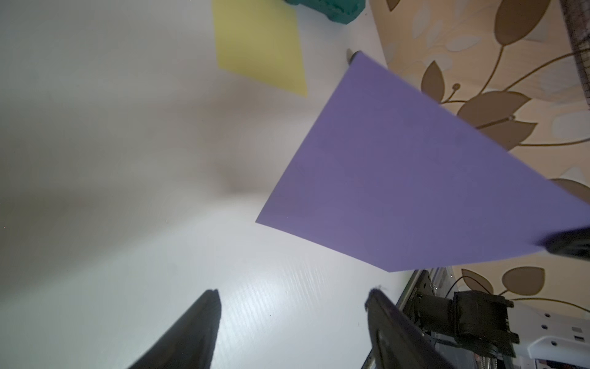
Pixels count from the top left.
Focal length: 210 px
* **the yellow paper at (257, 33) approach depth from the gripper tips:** 27.4 cm
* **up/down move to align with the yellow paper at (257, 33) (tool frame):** Up: 13.3 cm
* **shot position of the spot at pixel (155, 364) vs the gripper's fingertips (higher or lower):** Lower
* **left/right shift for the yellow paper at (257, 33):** Left: 5.0 cm
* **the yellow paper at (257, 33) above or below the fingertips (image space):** Above
